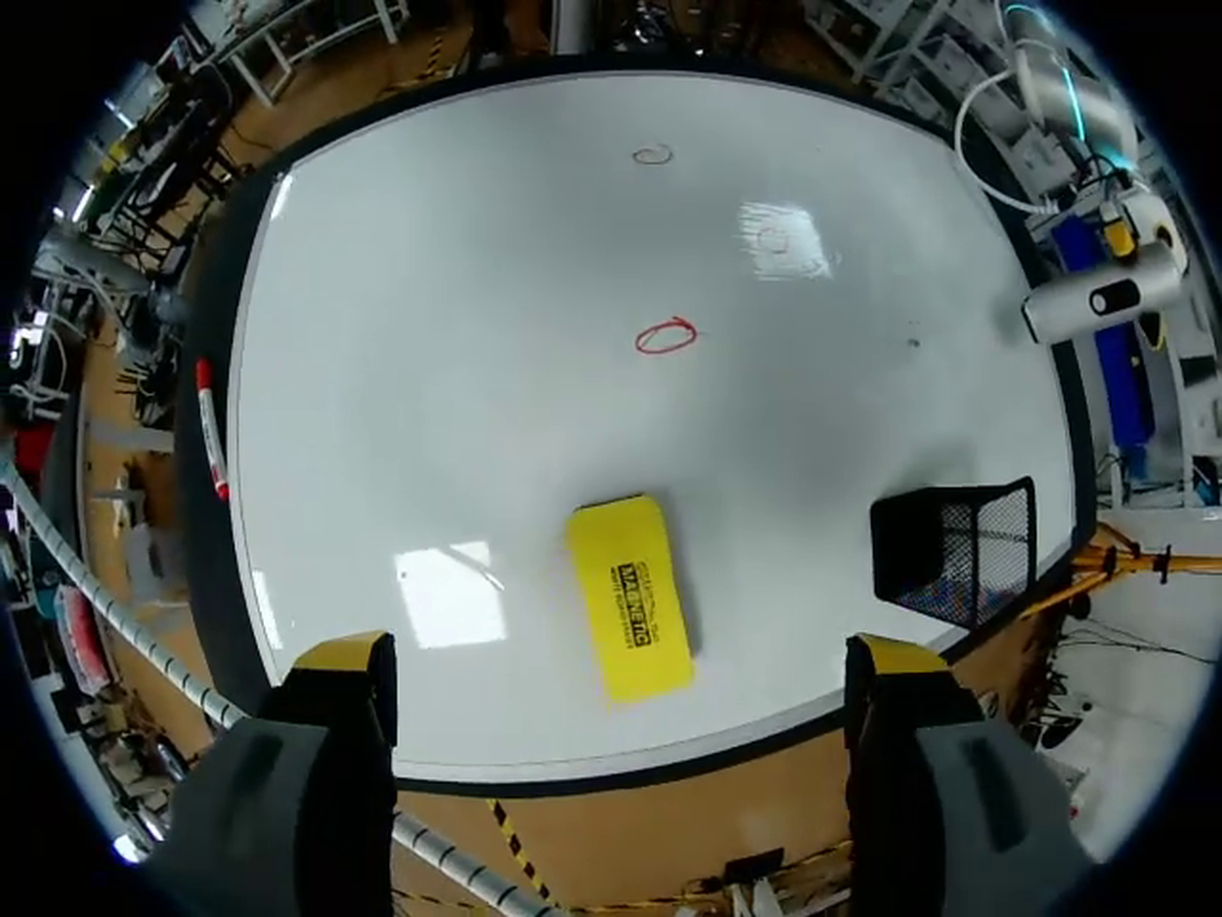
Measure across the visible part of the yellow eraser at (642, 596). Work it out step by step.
Physical span ≈ 4.6 cm
Endpoints: (589, 608), (677, 589)
Apparent span = √((677 − 589)² + (608 − 589)²) = 90 px
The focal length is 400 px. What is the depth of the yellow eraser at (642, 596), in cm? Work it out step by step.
Distance from the camera = focal length × physical span / apparent span = 400 × 4.6 / 90 = 20.4 cm
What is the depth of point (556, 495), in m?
0.225
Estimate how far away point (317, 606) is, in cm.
20.9
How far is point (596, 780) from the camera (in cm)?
21.4
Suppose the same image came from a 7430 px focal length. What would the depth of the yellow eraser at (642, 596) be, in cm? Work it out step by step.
Distance from the camera = focal length × physical span / apparent span = 7430 × 4.6 / 90 = 379.8 cm
